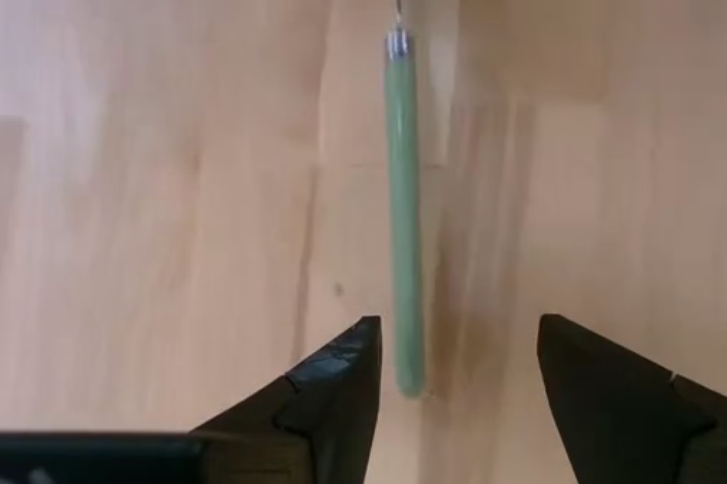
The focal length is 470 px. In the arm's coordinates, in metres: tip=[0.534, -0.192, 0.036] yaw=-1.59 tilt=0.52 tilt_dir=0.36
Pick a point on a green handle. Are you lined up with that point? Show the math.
Green handle: at (401, 59)
Where the gripper would land: (472, 338)
Error right in the image ~ -0.021 m
Error up in the image ~ 0.090 m
Image right, in the arm's axes = (cos(yaw), sin(yaw)) = (cos(-1.59), sin(-1.59)) = (-0.019, -1.000)
Image up, in the arm's axes = (-sin(yaw), cos(yaw)) = (1.000, -0.019)
Move = error right * image right + error up * image up = -0.021 * (-0.019, -1.000) + 0.090 * (1.000, -0.019) = (0.090, 0.019) m
New position = tip + move = (0.534, -0.192) + (0.090, 0.019) = (0.624, -0.173) m
Length of the move = sqrt(0.090**2 + 0.019**2) = 0.092 m
Lined up (within 0.02 m)? 0.092 >= 0.02, so no
